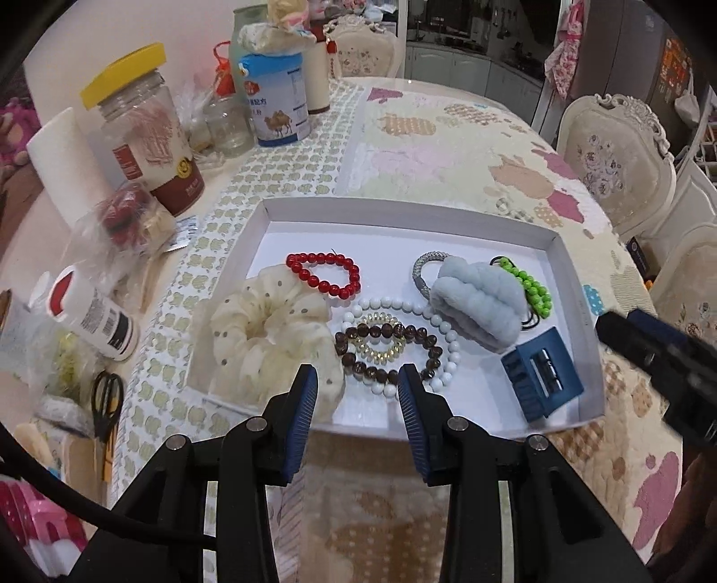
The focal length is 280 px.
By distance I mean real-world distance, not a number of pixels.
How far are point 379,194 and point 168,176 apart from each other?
11.26 inches

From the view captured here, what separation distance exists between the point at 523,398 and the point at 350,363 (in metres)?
0.142

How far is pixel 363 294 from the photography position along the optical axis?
0.242 metres

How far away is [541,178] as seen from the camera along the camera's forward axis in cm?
36.2

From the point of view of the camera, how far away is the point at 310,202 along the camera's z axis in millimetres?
273

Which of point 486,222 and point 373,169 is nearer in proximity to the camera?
point 486,222

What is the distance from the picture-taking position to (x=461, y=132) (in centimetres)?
43.2

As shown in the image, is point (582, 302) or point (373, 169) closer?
point (582, 302)

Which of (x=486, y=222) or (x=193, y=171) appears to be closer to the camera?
(x=486, y=222)

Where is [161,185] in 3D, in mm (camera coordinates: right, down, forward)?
(-266, -155, 276)

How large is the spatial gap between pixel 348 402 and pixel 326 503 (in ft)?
0.265

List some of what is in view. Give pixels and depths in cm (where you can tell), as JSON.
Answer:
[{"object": "grey-blue fluffy scrunchie", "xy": [480, 305], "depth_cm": 18.8}, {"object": "blue milk-powder tin", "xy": [276, 97], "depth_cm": 32.4}, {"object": "brown bead bracelet", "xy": [386, 350]}, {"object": "green bead hair tie", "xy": [533, 287]}, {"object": "cream scrunchie", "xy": [265, 328], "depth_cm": 19.7}, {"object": "white tray", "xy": [403, 209], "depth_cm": 26.7}]

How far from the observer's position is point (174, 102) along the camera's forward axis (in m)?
0.325

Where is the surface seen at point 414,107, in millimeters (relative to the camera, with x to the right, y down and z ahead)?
(123, -433, 496)

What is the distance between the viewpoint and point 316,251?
270 mm

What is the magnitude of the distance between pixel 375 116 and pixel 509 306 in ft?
1.526

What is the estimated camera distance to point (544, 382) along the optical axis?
0.565 feet

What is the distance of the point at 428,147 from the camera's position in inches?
15.35
